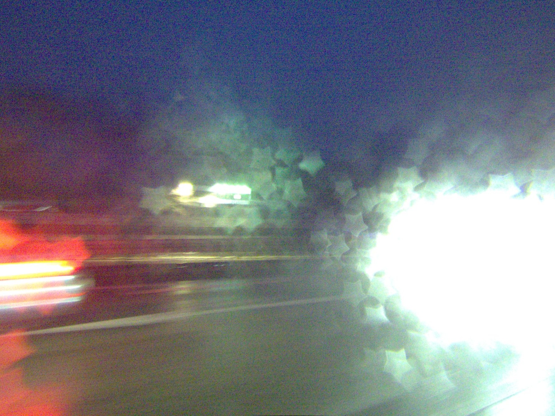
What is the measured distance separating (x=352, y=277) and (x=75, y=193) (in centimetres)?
2130

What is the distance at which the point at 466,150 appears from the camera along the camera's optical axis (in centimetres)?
562

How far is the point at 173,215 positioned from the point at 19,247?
3843cm

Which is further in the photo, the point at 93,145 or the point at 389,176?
the point at 389,176

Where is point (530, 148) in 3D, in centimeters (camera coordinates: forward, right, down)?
(2270, 1737, -391)

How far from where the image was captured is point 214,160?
2517 centimetres

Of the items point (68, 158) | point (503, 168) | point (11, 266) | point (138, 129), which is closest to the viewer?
point (11, 266)

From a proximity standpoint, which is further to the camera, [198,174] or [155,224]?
[155,224]

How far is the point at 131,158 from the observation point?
76.4 feet

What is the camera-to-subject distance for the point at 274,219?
44.8 m

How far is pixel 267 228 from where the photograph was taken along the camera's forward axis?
146ft

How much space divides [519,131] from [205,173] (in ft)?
73.3

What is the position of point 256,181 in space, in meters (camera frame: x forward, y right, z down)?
(27.30, -1.63, -2.01)

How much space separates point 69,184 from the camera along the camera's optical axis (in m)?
22.8

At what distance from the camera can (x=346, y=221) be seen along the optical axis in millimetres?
47043

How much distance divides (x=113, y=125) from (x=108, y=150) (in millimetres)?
2131

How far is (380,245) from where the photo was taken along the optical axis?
1036 centimetres

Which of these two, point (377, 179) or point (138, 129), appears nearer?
point (138, 129)

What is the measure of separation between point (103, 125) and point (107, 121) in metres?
1.22

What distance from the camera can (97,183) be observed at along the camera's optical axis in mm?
22176

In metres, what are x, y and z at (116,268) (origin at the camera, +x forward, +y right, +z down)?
(7.93, -3.65, 1.32)

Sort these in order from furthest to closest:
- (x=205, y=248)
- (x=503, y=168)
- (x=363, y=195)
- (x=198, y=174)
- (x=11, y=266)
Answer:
1. (x=363, y=195)
2. (x=198, y=174)
3. (x=205, y=248)
4. (x=503, y=168)
5. (x=11, y=266)

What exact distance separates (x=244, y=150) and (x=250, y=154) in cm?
60
